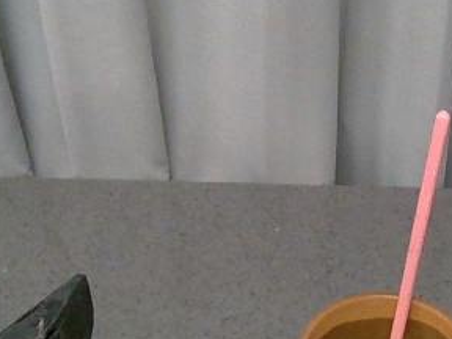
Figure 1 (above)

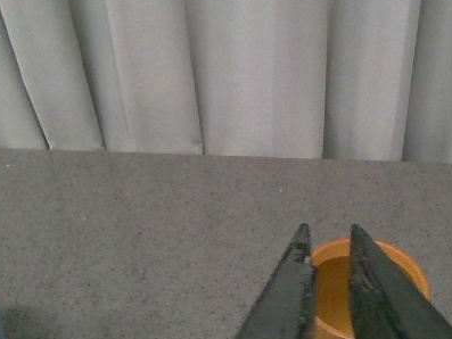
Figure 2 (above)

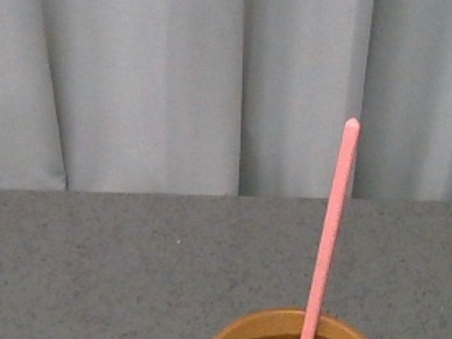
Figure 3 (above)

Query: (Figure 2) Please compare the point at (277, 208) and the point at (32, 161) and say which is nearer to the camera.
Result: the point at (277, 208)
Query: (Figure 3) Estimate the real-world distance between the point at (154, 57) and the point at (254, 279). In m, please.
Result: 0.207 metres
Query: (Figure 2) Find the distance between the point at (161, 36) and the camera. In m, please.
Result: 0.552 metres
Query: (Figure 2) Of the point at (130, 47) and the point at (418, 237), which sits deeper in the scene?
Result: the point at (130, 47)
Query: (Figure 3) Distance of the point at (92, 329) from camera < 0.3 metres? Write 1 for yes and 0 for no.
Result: 0
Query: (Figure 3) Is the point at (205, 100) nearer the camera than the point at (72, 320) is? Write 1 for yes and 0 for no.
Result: 0
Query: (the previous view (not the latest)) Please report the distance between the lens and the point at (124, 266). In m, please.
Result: 0.490 metres
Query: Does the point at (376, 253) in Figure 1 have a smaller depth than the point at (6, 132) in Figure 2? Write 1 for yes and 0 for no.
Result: 1
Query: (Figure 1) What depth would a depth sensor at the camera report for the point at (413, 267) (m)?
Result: 0.299 metres
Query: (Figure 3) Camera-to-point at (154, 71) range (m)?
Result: 0.572 metres
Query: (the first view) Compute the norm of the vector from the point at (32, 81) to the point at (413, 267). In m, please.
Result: 0.451 metres
